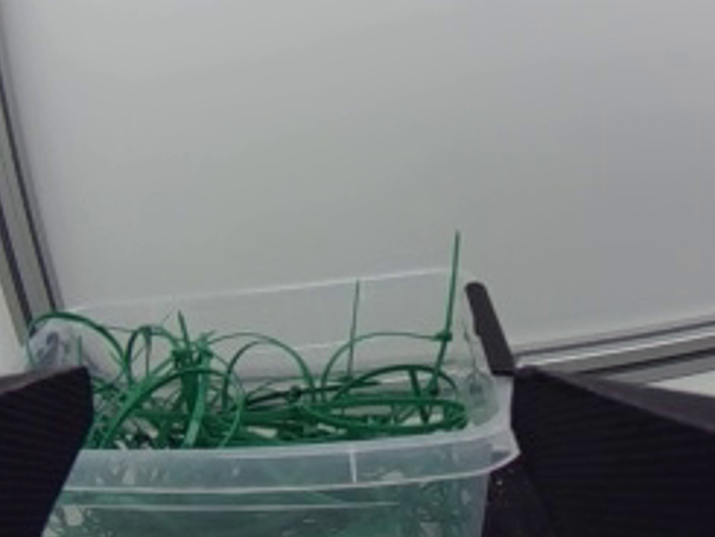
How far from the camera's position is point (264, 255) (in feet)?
1.918

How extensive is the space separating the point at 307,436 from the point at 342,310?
0.091 m

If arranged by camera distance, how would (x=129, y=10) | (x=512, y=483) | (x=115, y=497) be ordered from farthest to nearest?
(x=129, y=10), (x=512, y=483), (x=115, y=497)

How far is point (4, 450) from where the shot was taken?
0.263 ft

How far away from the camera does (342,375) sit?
1.396ft

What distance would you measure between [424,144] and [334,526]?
1.141 ft

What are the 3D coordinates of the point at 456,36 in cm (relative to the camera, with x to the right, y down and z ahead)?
(8.3, -18.6, 51.0)

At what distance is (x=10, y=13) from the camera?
511 millimetres

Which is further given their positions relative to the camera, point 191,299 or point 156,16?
point 156,16

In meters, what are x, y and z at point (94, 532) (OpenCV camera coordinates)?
(-0.129, 0.136, 0.297)

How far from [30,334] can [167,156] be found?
22.0cm

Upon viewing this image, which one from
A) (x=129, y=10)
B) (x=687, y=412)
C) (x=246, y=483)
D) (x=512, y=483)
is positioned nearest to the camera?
(x=687, y=412)

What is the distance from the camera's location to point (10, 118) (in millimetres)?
523

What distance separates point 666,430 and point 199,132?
522 mm

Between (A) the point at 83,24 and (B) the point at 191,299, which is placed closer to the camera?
(B) the point at 191,299

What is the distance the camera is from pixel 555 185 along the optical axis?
55.2 cm

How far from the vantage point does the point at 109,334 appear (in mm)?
413

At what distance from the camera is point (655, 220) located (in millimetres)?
560

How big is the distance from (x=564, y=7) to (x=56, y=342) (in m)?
0.466

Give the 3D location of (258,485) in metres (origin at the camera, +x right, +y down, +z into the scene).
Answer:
(-0.039, 0.088, 0.255)

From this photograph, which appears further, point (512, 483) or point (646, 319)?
point (646, 319)

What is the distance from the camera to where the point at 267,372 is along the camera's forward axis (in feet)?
1.397

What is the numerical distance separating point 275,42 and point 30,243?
0.286 m
